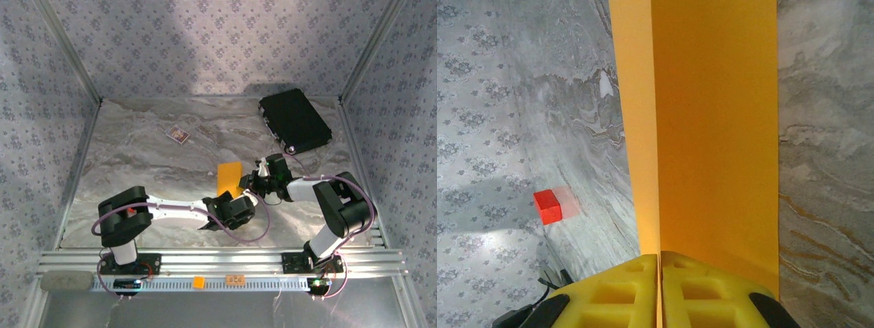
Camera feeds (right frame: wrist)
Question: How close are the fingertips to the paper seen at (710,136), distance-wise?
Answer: 1.9 in.

